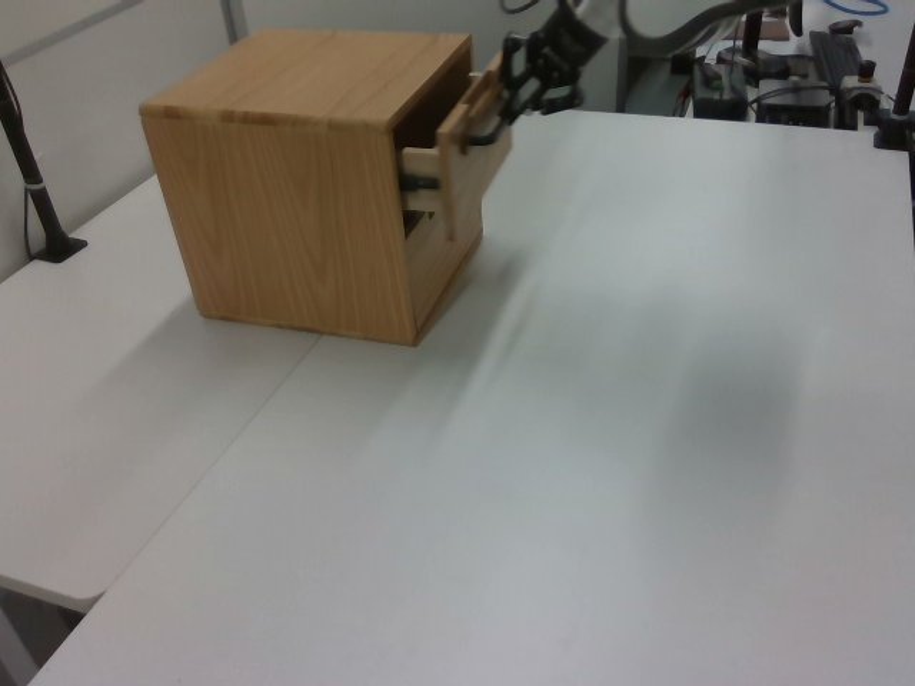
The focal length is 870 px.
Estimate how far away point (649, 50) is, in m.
0.943
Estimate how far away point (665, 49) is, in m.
0.932
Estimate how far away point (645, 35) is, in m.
0.925
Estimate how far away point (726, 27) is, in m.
0.991
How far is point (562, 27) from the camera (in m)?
1.070
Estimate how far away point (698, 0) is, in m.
0.891
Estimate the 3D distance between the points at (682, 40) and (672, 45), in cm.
1.1
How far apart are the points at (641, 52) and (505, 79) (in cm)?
24.2
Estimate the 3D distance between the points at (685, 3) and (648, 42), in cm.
5.4
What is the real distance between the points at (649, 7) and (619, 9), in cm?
4.7
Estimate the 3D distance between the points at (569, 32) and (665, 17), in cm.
18.4
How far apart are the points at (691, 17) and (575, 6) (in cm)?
18.9
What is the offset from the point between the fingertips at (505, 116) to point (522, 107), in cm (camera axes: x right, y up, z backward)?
2.2, 0.4, 2.8
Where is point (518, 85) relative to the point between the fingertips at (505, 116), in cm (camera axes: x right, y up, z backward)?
1.4, 2.9, 4.8
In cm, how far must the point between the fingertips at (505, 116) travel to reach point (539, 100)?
6.1
